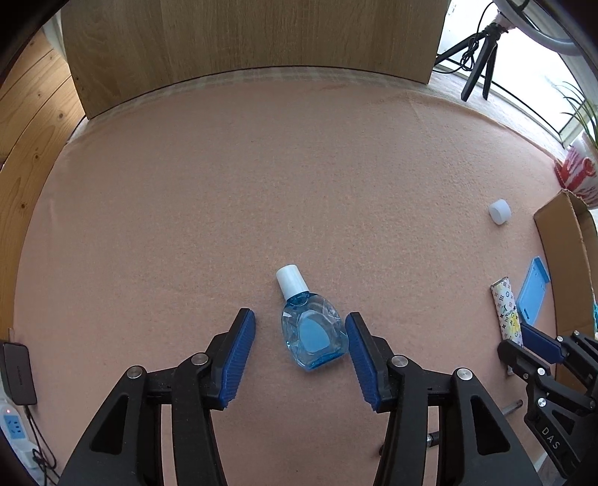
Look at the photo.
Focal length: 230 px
Determine the length of the blue dropper bottle. Roughly is fine.
Answer: 6 cm
Is the breadth of the blue dropper bottle smaller than 6 cm? Yes or no?
Answer: Yes
What's the depth of the white cap located at (291,282) in this frame? Roughly is fine.
Answer: 12 cm
3 cm of clearance, enough for the white cap located at (291,282)? Yes or no?
Answer: Yes
Quick one: depth of the blue dropper bottle? Roughly is fine.
Answer: 11 cm
